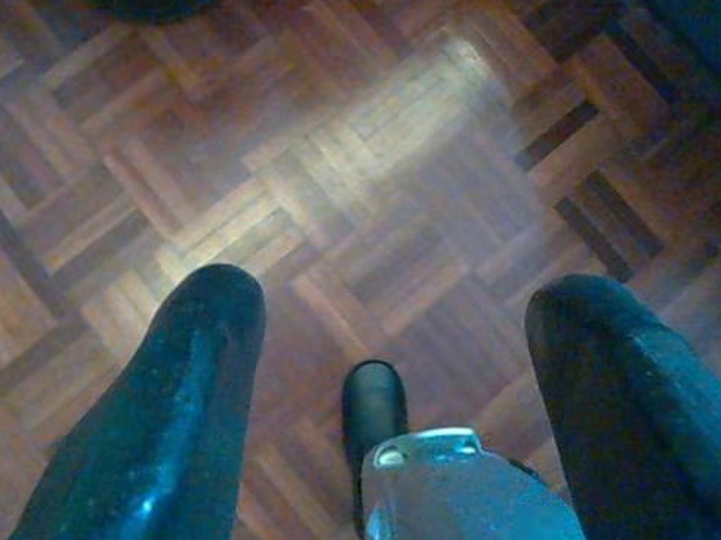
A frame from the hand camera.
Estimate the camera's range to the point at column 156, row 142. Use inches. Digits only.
27.0
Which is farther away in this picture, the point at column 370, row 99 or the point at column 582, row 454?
point at column 370, row 99
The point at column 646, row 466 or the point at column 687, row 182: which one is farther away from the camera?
point at column 687, row 182
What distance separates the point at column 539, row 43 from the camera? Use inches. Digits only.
28.7
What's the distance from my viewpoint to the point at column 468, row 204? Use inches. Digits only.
27.3
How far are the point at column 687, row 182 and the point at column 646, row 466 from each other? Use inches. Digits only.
29.8
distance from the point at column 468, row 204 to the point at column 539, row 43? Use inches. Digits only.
8.9
